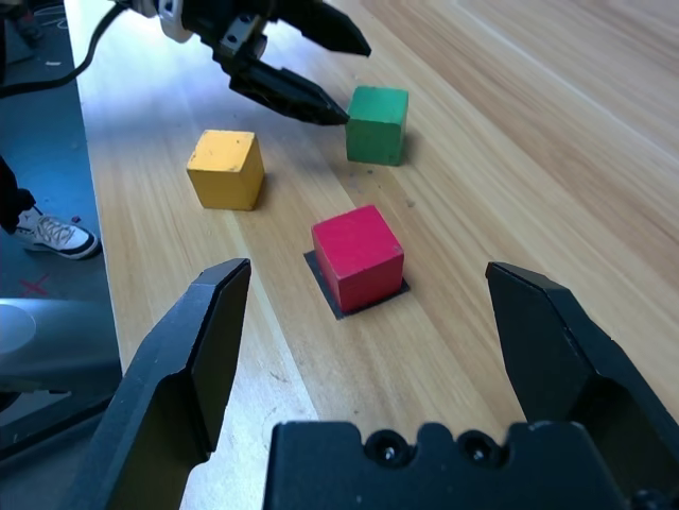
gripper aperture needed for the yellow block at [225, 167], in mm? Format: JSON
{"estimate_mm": 57}

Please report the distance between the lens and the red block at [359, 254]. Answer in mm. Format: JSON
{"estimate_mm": 230}

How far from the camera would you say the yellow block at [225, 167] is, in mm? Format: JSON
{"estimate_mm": 277}

